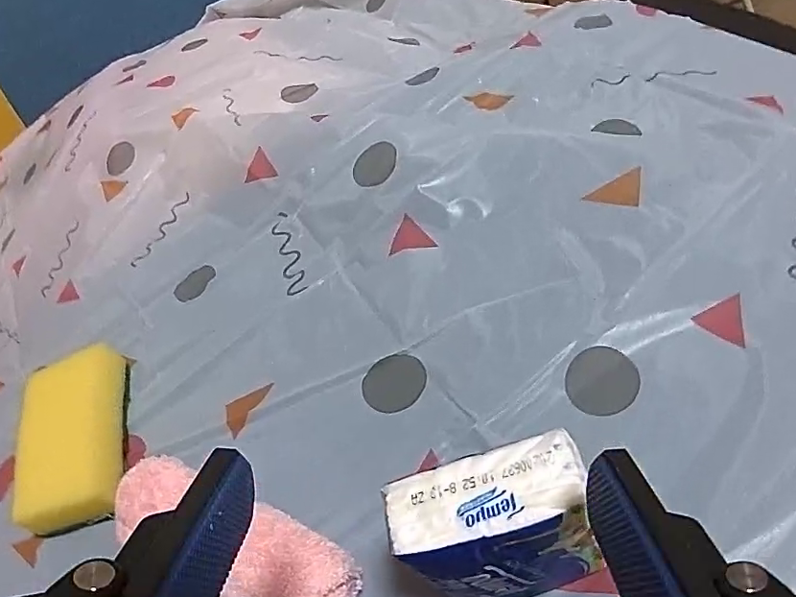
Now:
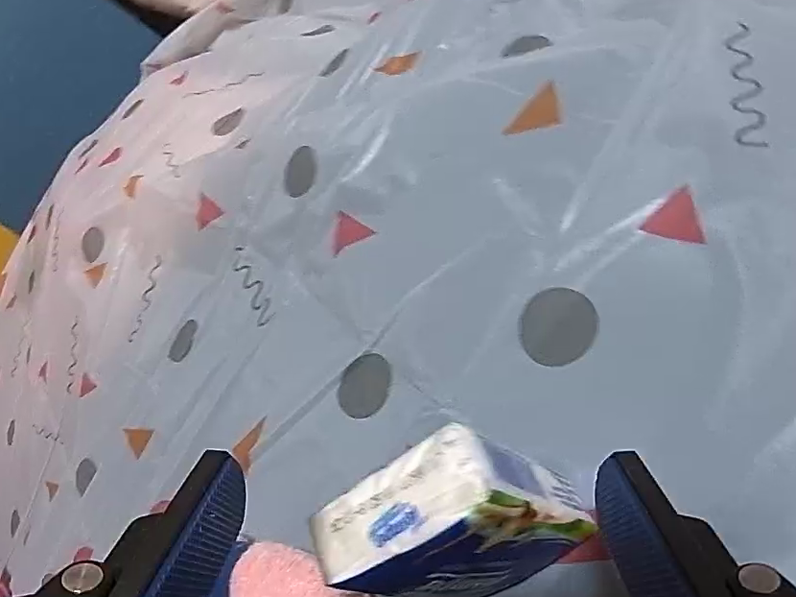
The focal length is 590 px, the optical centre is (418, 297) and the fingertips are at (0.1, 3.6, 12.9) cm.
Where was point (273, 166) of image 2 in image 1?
[347, 150]
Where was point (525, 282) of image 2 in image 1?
[578, 335]
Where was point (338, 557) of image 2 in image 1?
[412, 529]
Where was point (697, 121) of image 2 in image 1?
[759, 245]
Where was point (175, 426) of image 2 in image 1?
[162, 364]
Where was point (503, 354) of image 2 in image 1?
[545, 392]
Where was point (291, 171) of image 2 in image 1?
[364, 160]
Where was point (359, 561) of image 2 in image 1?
[435, 538]
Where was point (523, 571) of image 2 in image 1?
[536, 588]
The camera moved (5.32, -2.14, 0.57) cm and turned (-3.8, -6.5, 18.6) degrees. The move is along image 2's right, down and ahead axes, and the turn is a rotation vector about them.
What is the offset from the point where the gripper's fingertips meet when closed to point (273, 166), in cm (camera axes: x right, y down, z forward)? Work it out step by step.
Match in image 1: (347, 150)
Lens distortion: small
Without the rotation = (347, 150) rotated by (3.8, 6.5, -18.6) degrees = (363, 130)
Shift in x = 363 - 273 = 90 px
Pixels from centre = 363 - 418 = -55 px
Depth = (focal length * move right - pixels from centre * move ahead) / shift = (590 * 5.32 - (-55) * 0.57) / 90 = (3138.8 - (-31.35)) / 90 = 3170.15 / 90 = 35.2 cm
Right of the camera ~ -9.0 cm
Down from the camera ~ -8.1 cm
Offset = (right, down, depth) - fingertips = (-9.0, -8.1, 35.2) - (0.1, 3.6, 12.9) = (-9.1, -11.7, 22.3) cm
Is that point where the fingertips would close? no
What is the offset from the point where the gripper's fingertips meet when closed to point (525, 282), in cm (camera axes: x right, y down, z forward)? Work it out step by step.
Match in image 1: (578, 335)
Lens distortion: small
Without the rotation = (578, 335) rotated by (3.8, 6.5, -18.6) degrees = (649, 231)
Shift in x = 649 - 525 = 124 px
Pixels from centre = 649 - 418 = 231 px
Depth = (focal length * move right - pixels from centre * move ahead) / shift = (590 * 5.32 - 231 * 0.57) / 124 = (3138.8 - 131.67) / 124 = 3007.13 / 124 = 24.3 cm
Right of the camera = (x - centre x) * depth / focal length = (525 - 418) * 24.3 / 590 = 4.4 cm
Down from the camera = (y - centre y) * depth / focal length = (282 - 297) * 24.3 / 590 = -0.6 cm
Offset = (right, down, depth) - fingertips = (4.4, -0.6, 24.3) - (0.1, 3.6, 12.9) = (4.3, -4.2, 11.4) cm
Is that point where the fingertips would close? no
